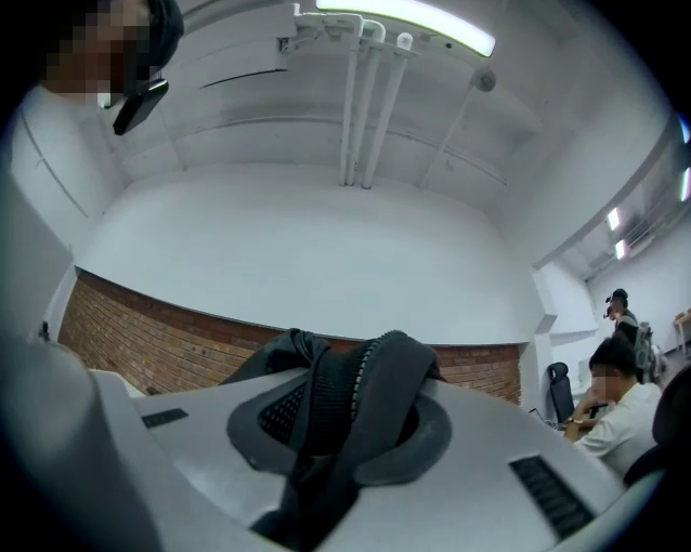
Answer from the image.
### Quick one: depth of the point at (313, 219)? (in cm)
about 118 centimeters

### Is the point at (368, 196) further back in the scene than the point at (484, 355)? Reply YES or NO.
YES

### Work out how far the point at (459, 244) is from the point at (339, 143). (in cm)
about 149 centimeters

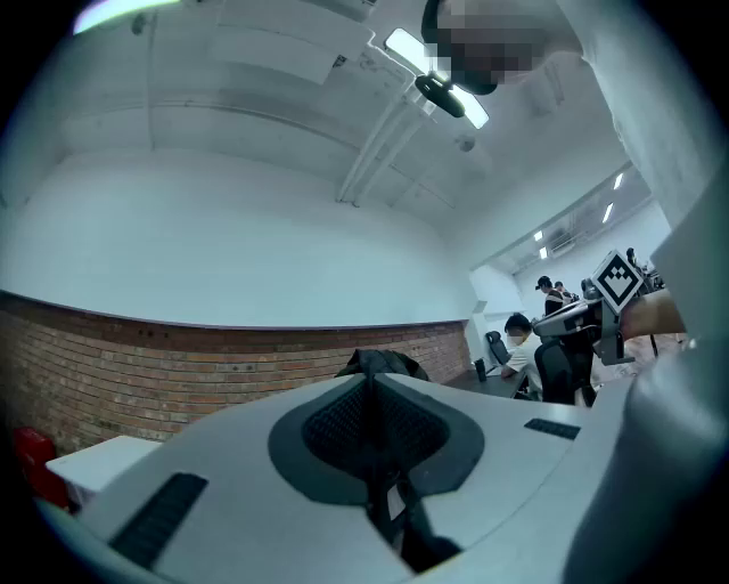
### Quick one: depth of the point at (286, 353)? (in cm)
about 101 centimeters

### Is the point at (311, 317) further back in the scene than the point at (288, 155)? Reply YES or NO.
NO

### Work out how far the point at (299, 338) is from the point at (311, 317). (in cm)
about 17 centimeters

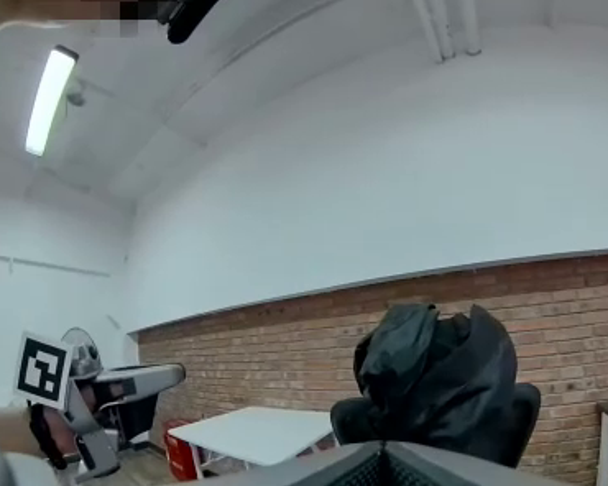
### Quick one: depth of the point at (232, 342)? (in cm)
about 177 centimeters

### Is the point at (398, 138) further back in the scene than the point at (575, 432)? Reply YES or NO.
YES

### Work out how far the point at (575, 432) is from the point at (342, 320). (in cm)
about 130 centimeters

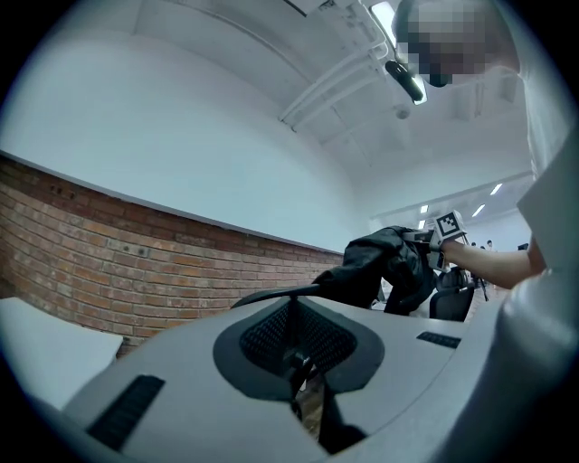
### Quick one: depth of the point at (329, 193)? (in cm)
about 174 centimeters

### Is the point at (261, 140) further back in the scene than the point at (247, 269)? Reply YES or NO.
YES

### Work out how far the point at (412, 234) is from the point at (329, 193). (in cm)
about 151 centimeters

